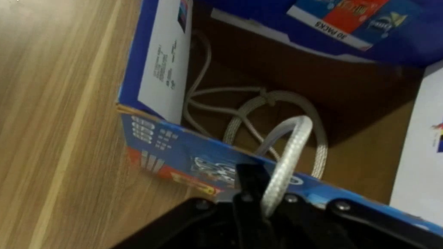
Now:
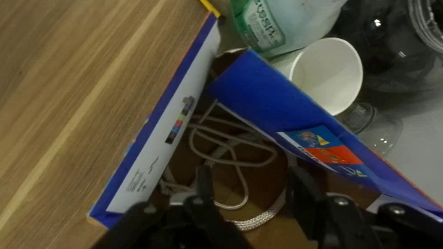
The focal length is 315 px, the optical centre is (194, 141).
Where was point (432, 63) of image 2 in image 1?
out of view
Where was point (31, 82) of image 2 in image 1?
[11, 133]
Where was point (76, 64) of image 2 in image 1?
[50, 100]
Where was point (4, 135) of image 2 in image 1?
out of view
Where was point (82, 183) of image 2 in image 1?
[94, 222]
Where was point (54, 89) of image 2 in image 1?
[35, 133]
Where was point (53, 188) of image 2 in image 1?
[65, 238]
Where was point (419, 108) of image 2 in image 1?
hidden
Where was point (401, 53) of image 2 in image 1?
out of view
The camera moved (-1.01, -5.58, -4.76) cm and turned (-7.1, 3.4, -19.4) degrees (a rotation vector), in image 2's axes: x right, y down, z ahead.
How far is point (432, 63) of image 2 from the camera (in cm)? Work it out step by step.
In image 1: out of view, so can't triangulate
Depth by eye ≈ 39.9 cm
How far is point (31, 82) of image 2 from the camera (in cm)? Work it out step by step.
In image 1: (11, 133)
Lens distortion: small
With the camera's turn undone = (11, 133) rotated by (7.1, -3.4, 19.4) degrees = (1, 26)
Disparity in y = 26 - 82 = -56 px
Pixels from centre = 26 - 141 = -115 px
Depth = (focal length · move down - pixels from centre · move ahead) / disparity = (315 · (-5.58) - (-115) · (-4.76)) / (-56) = (-1757.7 - 547.4) / (-56) = -2305.1 / (-56) = 41.2 cm
